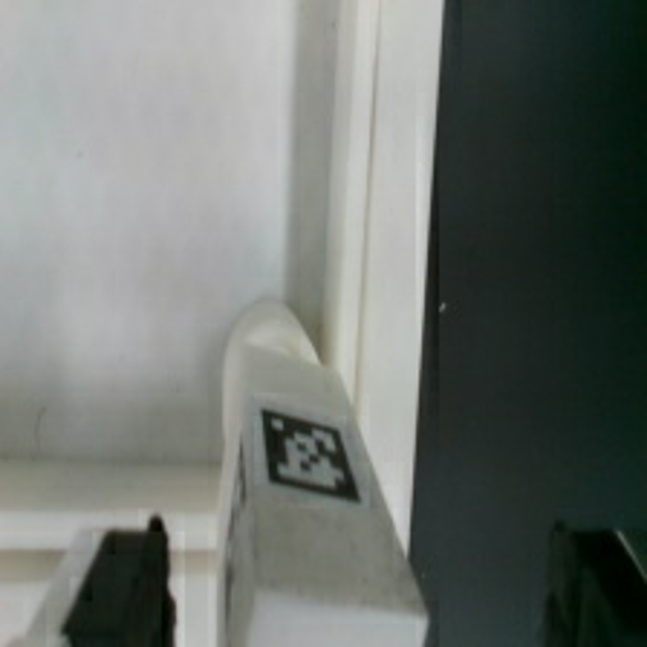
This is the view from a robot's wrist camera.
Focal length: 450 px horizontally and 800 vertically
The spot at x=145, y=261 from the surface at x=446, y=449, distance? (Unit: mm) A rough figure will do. approximately 123 mm
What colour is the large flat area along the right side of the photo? Very dark grey, almost black
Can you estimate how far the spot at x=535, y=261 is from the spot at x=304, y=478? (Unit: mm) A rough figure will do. approximately 138 mm
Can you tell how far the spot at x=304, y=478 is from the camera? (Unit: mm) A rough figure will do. approximately 92 mm
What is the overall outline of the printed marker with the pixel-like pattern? It is a square, seen at an angle so it looks slanted.
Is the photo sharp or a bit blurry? The photo is a bit blurry, with soft edges and little fine detail.
